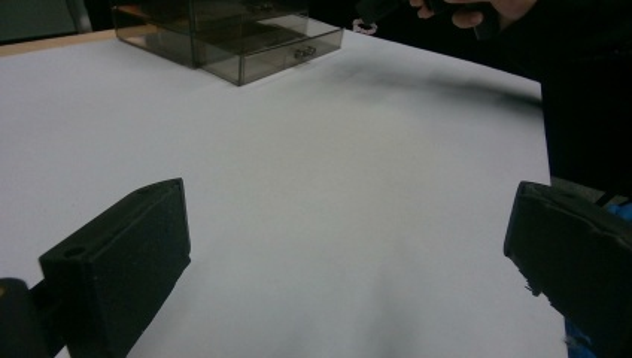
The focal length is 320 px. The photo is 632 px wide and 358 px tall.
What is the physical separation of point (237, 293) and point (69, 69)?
1.007 ft

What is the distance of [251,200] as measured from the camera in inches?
8.04

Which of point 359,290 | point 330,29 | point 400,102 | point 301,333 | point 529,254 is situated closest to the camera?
point 529,254

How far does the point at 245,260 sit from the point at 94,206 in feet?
0.309

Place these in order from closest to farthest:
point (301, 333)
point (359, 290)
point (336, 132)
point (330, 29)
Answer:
point (301, 333) < point (359, 290) < point (336, 132) < point (330, 29)

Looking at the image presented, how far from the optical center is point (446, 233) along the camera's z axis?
20.5 centimetres

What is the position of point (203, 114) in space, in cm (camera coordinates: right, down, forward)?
(-9.8, -5.7, 28.2)

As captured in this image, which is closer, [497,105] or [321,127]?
[321,127]

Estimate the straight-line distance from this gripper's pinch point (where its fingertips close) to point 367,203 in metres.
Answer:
0.107

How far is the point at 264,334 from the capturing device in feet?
0.456

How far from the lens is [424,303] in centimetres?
16.2

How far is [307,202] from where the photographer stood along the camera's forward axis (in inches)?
8.26

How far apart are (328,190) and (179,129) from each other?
132 mm

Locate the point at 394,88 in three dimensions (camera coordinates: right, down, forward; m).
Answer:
(0.094, -0.109, 0.389)

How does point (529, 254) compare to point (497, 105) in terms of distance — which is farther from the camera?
point (497, 105)

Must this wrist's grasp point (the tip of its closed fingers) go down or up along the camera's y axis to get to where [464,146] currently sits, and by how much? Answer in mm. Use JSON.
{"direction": "up", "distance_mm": 37}

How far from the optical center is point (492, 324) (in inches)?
6.21

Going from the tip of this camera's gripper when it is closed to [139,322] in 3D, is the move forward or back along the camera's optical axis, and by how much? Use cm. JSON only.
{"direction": "back", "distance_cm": 4.3}

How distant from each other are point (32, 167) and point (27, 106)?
8.9cm

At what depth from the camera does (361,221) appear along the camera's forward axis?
20.2 centimetres

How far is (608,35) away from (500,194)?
0.783 ft

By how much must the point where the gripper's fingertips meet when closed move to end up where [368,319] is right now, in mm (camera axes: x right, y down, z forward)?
(15, 58, 37)

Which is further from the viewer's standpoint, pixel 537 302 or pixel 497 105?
pixel 497 105

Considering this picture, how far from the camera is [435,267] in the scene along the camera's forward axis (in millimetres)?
181

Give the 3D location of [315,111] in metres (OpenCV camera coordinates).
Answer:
(-0.001, -0.066, 0.316)

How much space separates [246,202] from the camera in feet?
0.663
